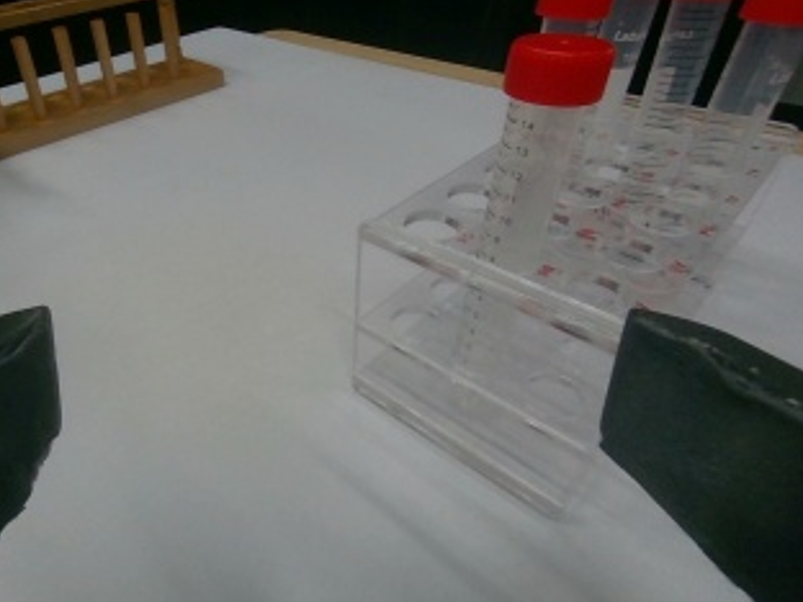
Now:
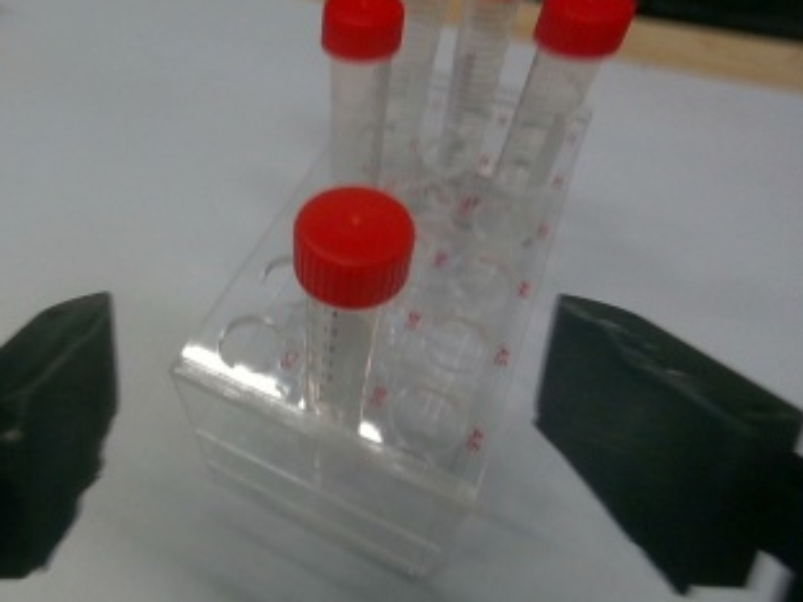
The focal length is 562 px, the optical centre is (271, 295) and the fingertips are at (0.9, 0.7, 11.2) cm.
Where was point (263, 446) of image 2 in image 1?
[419, 336]
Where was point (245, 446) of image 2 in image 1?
[401, 337]
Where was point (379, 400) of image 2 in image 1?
[547, 273]
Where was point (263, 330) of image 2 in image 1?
[441, 225]
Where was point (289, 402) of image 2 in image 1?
[464, 254]
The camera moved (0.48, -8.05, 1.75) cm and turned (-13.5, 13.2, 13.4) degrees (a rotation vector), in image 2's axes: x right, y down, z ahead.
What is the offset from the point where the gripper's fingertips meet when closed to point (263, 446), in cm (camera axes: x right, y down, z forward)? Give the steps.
Same point in image 1: (419, 336)
Lens distortion: small
With the camera's turn undone = (419, 336) rotated by (13.5, -13.2, -13.4) degrees = (278, 184)
Shift in y = 184 - 446 = -262 px
Pixels from centre = 184 - 295 = -111 px
Depth = (focal length * move down - pixels from centre * move ahead) / shift = (562 * (-8.05) - (-111) * 1.75) / (-262) = (-4524.1 - (-194.25)) / (-262) = -4329.85 / (-262) = 16.5 cm
Right of the camera = (x - centre x) * depth / focal length = (263 - 271) * 16.5 / 562 = -0.2 cm
Down from the camera = (y - centre y) * depth / focal length = (446 - 295) * 16.5 / 562 = 4.4 cm
Offset = (right, down, depth) - fingertips = (-0.2, 4.4, 16.5) - (0.9, 0.7, 11.2) = (-1.1, 3.7, 5.3) cm
Would closing now pinch that exact spot? no
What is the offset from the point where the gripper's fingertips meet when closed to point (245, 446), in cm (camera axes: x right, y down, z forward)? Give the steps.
Same point in image 1: (401, 337)
Lens distortion: small
With the camera's turn undone = (401, 337) rotated by (13.5, -13.2, -13.4) degrees = (261, 189)
Shift in y = 189 - 446 = -257 px
Pixels from centre = 189 - 295 = -106 px
Depth = (focal length * move down - pixels from centre * move ahead) / shift = (562 * (-8.05) - (-106) * 1.75) / (-257) = (-4524.1 - (-185.5)) / (-257) = -4338.6 / (-257) = 16.9 cm
Right of the camera = (x - centre x) * depth / focal length = (245 - 271) * 16.9 / 562 = -0.8 cm
Down from the camera = (y - centre y) * depth / focal length = (446 - 295) * 16.9 / 562 = 4.5 cm
Offset = (right, down, depth) - fingertips = (-0.8, 4.5, 16.9) - (0.9, 0.7, 11.2) = (-1.7, 3.8, 5.7) cm
Would closing now pinch that exact spot? no
